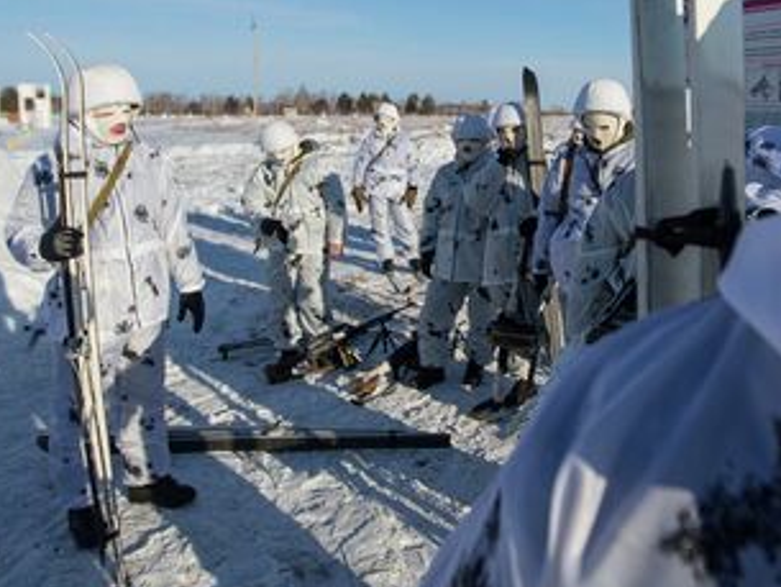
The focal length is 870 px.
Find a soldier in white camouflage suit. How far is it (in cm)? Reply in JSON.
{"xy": [124, 293], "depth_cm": 323.8}
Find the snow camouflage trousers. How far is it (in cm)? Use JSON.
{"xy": [124, 416], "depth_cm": 345.1}
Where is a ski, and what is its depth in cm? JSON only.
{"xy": [85, 311], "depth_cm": 300.4}
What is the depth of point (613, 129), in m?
3.774
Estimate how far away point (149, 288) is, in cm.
330.9
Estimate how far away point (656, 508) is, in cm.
103.3
